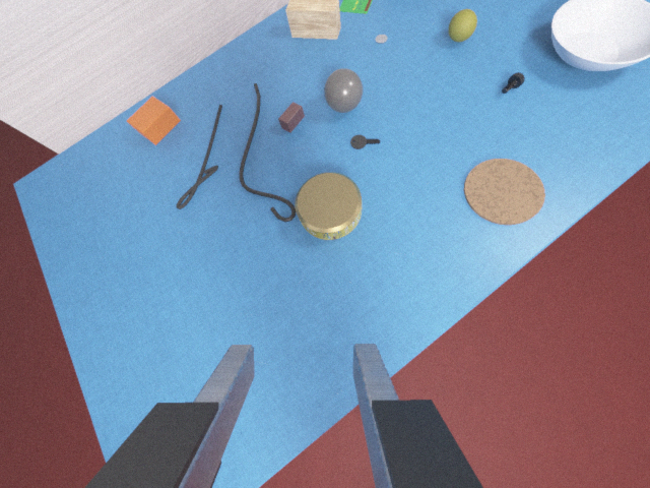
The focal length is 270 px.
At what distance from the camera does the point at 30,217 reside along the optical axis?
442 mm

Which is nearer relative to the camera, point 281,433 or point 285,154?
point 281,433

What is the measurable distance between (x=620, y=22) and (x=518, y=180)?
0.960 feet

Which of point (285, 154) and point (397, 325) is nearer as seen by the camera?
point (397, 325)

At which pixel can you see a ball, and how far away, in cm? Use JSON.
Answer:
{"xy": [343, 90], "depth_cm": 37.3}

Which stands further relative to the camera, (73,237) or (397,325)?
(73,237)

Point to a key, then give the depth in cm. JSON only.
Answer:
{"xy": [362, 141], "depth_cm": 39.7}

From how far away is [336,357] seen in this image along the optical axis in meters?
0.314

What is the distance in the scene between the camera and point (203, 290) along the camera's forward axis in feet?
1.188

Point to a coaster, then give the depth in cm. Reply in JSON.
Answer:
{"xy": [504, 191], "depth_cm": 34.4}

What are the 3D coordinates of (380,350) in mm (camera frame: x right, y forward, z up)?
(63, 310, -121)

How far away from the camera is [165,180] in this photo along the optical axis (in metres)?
0.428

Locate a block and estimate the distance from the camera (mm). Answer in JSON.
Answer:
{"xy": [291, 117], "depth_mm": 405}

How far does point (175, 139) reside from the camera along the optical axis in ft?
1.481

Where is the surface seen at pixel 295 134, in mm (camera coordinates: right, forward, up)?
(-46, 421, 169)

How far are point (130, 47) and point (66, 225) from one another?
0.456 m

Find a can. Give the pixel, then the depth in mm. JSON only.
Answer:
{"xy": [329, 205], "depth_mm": 337}

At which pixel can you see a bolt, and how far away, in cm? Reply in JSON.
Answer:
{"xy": [514, 81], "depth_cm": 38.2}

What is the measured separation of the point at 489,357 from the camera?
1003 mm

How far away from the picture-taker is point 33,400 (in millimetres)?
1185

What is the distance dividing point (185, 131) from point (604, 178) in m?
0.601

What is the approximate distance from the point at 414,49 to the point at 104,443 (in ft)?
2.280

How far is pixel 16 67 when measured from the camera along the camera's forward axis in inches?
21.01
